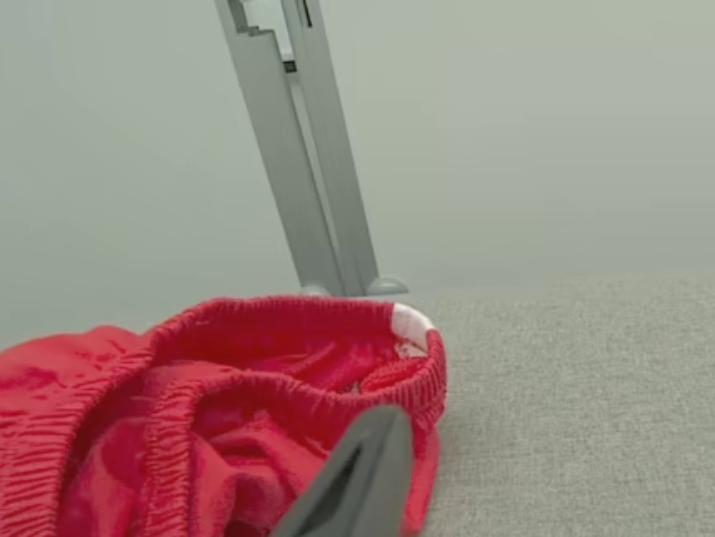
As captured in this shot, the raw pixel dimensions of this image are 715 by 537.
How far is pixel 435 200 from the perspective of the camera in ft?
2.473

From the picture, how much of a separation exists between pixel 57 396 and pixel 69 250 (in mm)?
608

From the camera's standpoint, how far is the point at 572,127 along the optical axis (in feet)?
2.295

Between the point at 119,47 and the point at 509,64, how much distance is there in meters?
0.318

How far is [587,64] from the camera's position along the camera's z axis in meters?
0.676

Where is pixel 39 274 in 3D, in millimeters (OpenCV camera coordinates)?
(-291, 9, 855)

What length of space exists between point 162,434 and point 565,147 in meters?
0.535

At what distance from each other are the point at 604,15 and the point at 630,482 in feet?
1.595

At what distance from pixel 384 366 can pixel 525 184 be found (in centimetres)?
45.7

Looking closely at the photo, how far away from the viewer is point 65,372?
0.270 m

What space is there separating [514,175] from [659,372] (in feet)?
1.360

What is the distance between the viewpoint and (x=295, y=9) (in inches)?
27.93

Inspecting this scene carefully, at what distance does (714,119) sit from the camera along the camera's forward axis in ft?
2.202

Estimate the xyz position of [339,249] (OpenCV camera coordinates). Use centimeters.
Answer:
(-1.4, -1.7, 79.4)

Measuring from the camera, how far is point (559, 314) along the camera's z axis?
40.2 centimetres

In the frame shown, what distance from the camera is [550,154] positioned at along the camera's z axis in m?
0.714

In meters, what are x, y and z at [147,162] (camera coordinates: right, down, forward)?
(-0.176, -0.089, 0.787)

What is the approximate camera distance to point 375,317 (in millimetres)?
309
